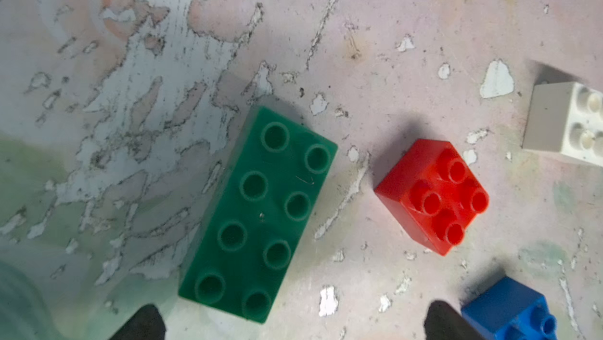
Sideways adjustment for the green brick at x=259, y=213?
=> 11 millimeters to the left
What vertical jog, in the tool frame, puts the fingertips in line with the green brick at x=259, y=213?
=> 15 millimeters up
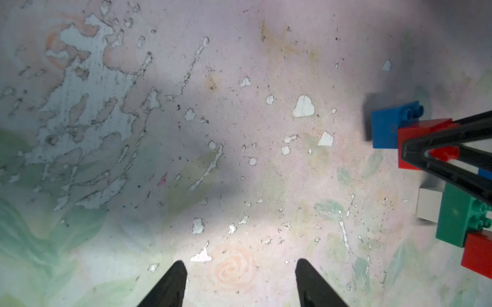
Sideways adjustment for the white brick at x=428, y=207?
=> 218 millimeters to the right
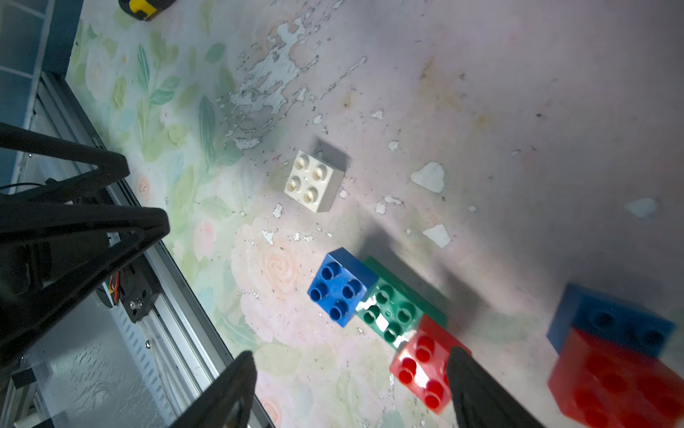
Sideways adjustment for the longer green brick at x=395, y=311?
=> 31 millimeters to the right
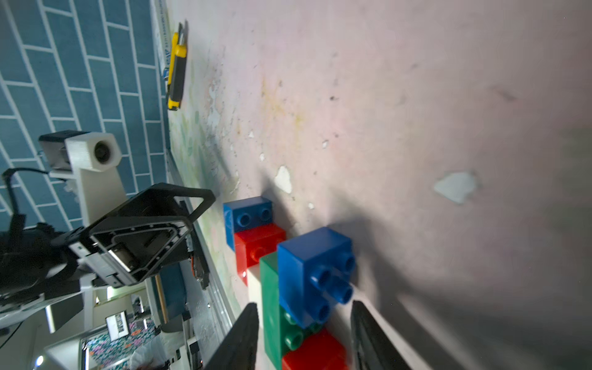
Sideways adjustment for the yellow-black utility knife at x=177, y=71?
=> 179 millimeters to the left
